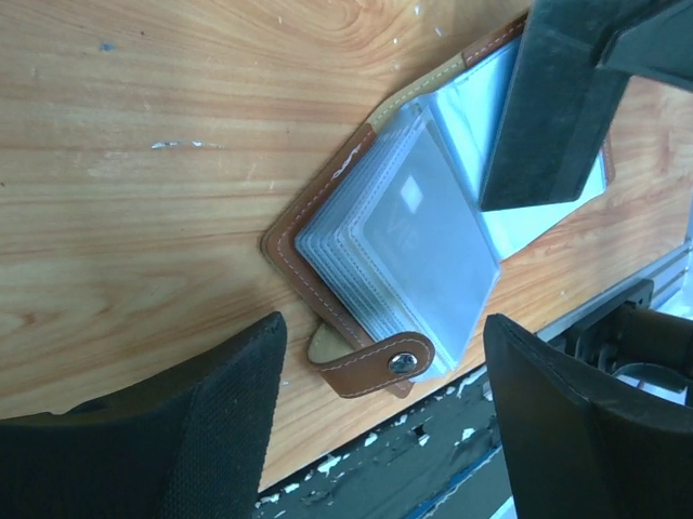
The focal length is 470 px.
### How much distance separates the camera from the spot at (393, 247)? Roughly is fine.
That's 154 millimeters.

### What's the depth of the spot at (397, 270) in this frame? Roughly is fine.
Looks like 157 millimeters.

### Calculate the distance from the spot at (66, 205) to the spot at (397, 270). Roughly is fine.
The distance is about 94 millimeters.

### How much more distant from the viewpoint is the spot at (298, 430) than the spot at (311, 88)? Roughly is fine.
Roughly 26 millimeters.

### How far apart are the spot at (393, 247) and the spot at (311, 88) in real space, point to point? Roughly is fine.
Roughly 56 millimeters.

